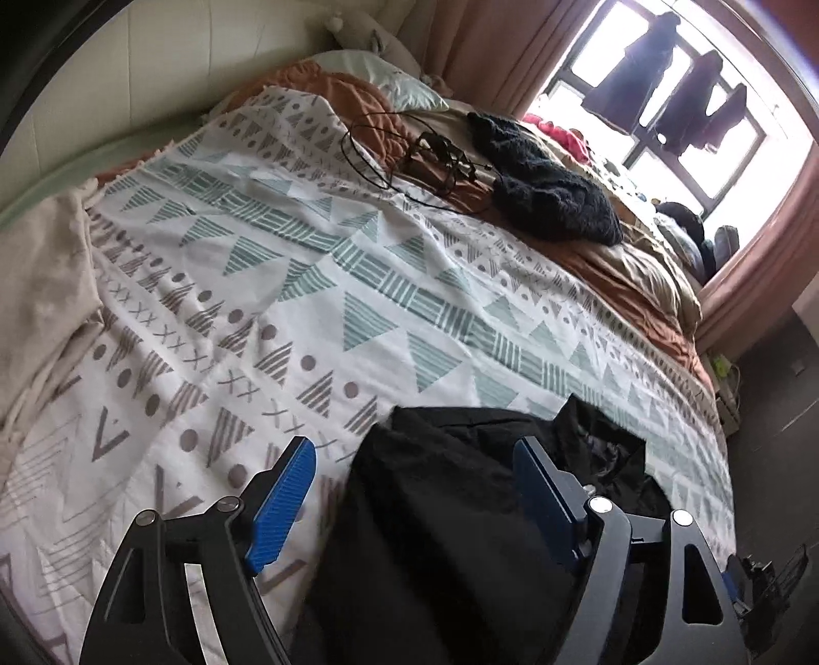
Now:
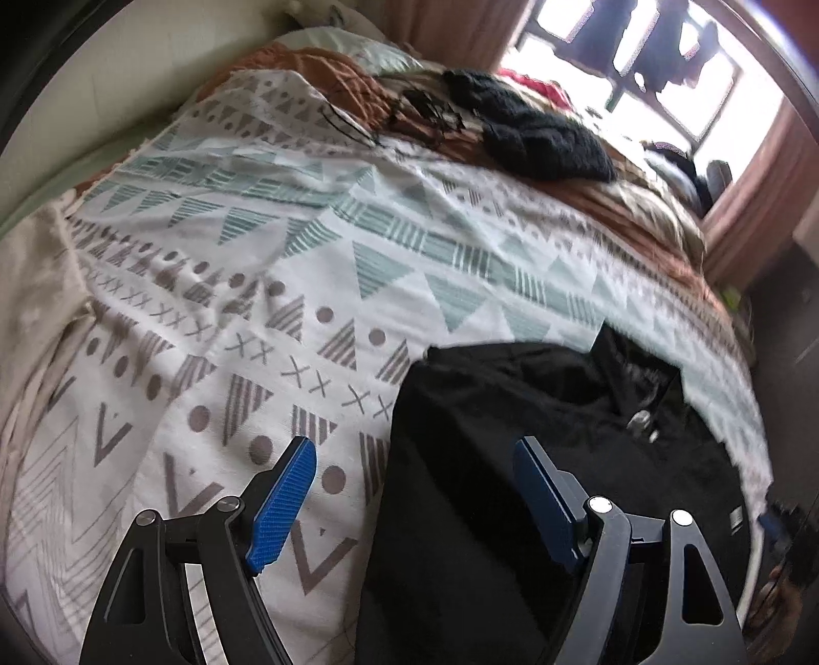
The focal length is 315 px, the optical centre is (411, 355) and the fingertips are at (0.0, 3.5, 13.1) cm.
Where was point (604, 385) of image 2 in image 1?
[558, 458]
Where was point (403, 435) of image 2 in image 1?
[358, 483]
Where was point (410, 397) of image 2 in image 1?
[368, 453]
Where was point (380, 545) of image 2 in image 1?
[324, 574]
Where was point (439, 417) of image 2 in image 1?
[389, 474]
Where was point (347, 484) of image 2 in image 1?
[306, 515]
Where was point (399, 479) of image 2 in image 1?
[347, 521]
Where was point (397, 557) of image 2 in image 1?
[336, 582]
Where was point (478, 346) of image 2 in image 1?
[442, 408]
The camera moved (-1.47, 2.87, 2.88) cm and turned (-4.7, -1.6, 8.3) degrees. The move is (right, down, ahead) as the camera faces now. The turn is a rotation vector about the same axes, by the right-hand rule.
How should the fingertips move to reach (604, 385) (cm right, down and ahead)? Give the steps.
Match in image 1: (558, 458)
Lens distortion: too large to triangulate
Estimated depth ≈ 25.2 cm
Right of the camera ≈ 17.9 cm
Down from the camera ≈ 2.8 cm
Offset = (right, down, depth) - fingertips = (17.9, 2.8, 25.2) - (0.0, 3.5, 13.1) = (17.9, -0.7, 12.1) cm
If I closed now, would that point be between the fingertips? no
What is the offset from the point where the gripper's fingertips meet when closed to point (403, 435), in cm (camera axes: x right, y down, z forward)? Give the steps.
Match in image 1: (358, 483)
Lens distortion: too large to triangulate
Estimated depth ≈ 18.3 cm
Right of the camera ≈ -0.5 cm
Down from the camera ≈ 4.8 cm
Offset = (right, down, depth) - fingertips = (-0.5, 4.8, 18.3) - (0.0, 3.5, 13.1) = (-0.5, 1.3, 5.2) cm
If I closed now, would that point be between the fingertips? no
